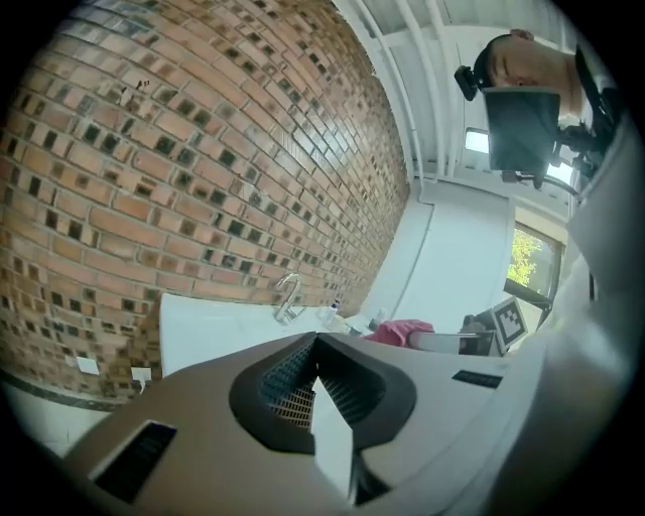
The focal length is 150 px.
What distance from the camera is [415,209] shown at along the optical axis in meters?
1.77

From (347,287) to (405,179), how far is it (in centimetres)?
144.5

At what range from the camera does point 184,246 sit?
0.38 metres

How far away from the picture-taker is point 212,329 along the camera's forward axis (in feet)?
1.37

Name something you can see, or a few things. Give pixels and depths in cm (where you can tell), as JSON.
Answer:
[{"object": "cloth", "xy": [400, 331], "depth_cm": 20.1}, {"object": "faucet", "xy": [288, 297]}]

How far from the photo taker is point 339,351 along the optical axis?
72 mm

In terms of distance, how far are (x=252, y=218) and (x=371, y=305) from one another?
169.2cm

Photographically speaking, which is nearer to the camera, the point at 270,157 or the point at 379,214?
the point at 270,157

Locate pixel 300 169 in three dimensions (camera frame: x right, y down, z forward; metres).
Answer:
(-0.078, -0.356, 0.577)

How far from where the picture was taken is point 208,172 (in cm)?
35.3

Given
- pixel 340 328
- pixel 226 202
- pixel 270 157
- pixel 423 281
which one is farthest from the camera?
pixel 423 281

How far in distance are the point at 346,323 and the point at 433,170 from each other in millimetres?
2225

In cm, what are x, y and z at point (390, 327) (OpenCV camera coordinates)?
(10.6, 10.8, 20.3)

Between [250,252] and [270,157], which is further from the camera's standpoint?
[250,252]

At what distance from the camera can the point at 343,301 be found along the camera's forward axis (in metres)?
1.35

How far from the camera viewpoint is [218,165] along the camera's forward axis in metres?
0.36

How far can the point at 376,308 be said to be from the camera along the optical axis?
171.0 cm

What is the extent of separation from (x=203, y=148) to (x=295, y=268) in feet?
2.04
